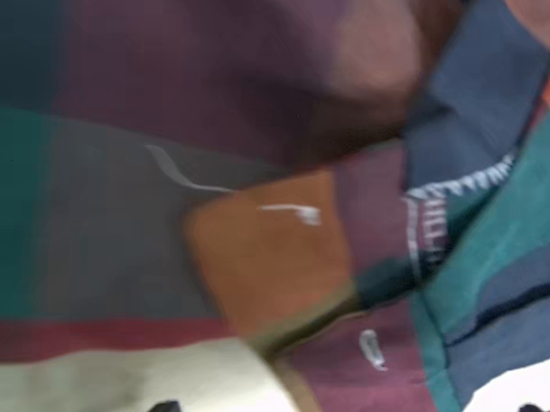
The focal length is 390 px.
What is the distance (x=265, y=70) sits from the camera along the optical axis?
0.276ft

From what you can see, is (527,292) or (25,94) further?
(527,292)

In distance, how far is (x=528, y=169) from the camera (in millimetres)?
90

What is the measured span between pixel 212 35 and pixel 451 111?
0.053 metres

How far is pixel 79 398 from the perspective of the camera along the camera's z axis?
110mm

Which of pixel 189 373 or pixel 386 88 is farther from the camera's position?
pixel 189 373

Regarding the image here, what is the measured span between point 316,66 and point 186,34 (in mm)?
26

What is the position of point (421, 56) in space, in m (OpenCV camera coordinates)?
(0.033, -0.032, 0.083)

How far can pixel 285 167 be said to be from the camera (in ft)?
0.316

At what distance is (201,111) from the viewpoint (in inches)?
3.49

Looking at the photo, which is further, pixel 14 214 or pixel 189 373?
pixel 189 373

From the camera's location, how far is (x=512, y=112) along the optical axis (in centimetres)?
8.6

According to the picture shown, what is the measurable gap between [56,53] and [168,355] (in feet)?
0.236

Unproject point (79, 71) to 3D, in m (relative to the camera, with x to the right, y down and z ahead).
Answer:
(-0.035, -0.024, 0.081)

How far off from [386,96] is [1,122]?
0.073m

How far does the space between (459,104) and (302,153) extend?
0.038m

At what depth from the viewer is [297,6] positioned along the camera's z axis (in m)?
0.076

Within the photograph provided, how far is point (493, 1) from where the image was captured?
8.4cm

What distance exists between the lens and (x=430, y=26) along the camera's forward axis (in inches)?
3.51

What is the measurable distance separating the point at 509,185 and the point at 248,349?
83 mm

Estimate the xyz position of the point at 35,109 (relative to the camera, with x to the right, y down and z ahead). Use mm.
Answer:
(-43, -17, 81)
